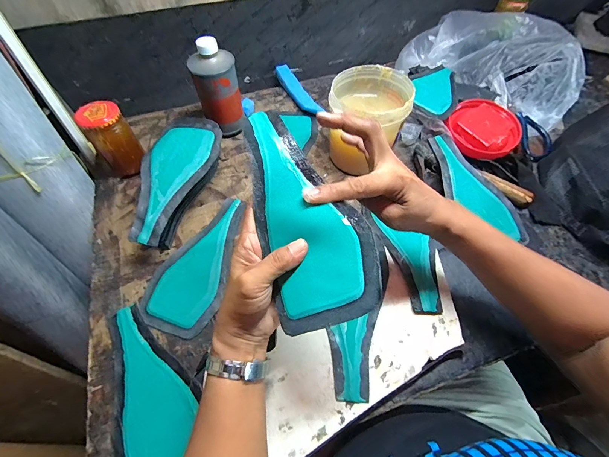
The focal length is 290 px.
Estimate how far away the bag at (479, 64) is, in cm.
60.7
